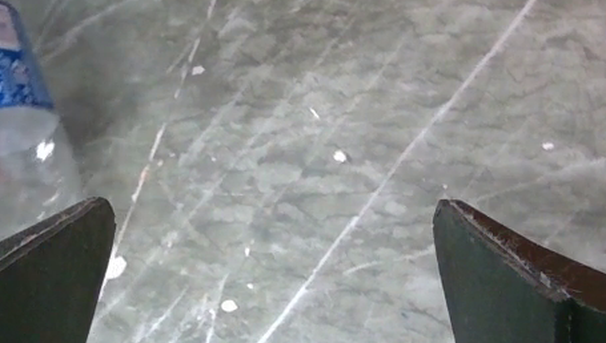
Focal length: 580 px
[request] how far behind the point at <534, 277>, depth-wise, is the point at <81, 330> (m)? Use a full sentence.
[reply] The point at <81, 330> is farther from the camera than the point at <534, 277> by 0.038 meters.
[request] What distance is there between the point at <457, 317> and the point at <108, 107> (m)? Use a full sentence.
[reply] A straight line from the point at <457, 317> to the point at <108, 107> would be 0.298 meters long.
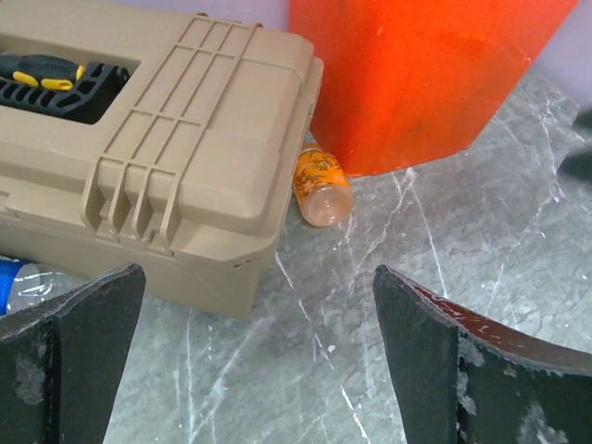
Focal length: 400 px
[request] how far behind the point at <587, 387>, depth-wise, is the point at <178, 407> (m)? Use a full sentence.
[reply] The point at <178, 407> is farther from the camera than the point at <587, 387> by 0.319 meters.
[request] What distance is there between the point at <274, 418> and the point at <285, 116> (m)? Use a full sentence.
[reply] A straight line from the point at <274, 418> to the point at <285, 116> would be 0.275 meters long.
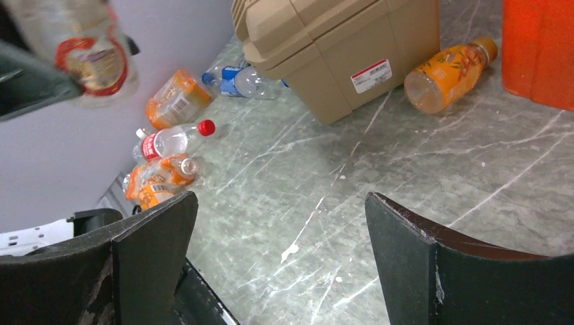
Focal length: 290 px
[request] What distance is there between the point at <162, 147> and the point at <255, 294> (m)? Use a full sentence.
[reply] A straight line from the point at <162, 147> to the point at <255, 294> would be 0.377 meters long.
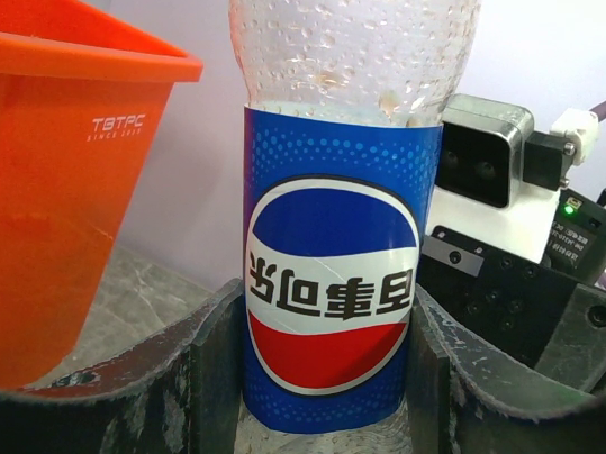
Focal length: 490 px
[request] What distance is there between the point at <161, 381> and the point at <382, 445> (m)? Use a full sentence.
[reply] A straight line from the point at <161, 381> to the point at <382, 445> would be 0.074 meters long.
